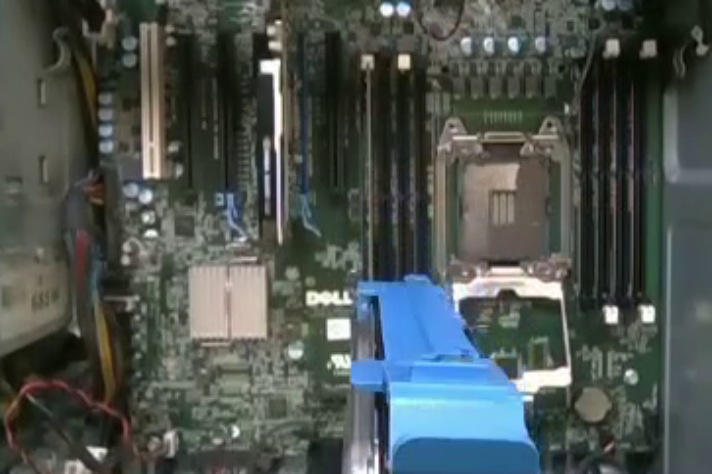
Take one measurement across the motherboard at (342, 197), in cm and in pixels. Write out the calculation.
Actual size ≈ 31.4 cm
Edge pixels: (109, 206), (660, 185)
Apparent size = √((660 − 109)² + (206 − 185)²) = 551 px
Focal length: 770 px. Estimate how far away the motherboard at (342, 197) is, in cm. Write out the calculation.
Distance = focal length × actual size / apparent size = 770 × 31.4 / 551 = 43.9 cm
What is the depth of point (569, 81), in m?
0.44
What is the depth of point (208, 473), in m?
0.45
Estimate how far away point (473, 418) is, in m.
0.10
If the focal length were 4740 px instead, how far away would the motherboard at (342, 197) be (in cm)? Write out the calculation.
Distance = focal length × actual size / apparent size = 4740 × 31.4 / 551 = 270.1 cm
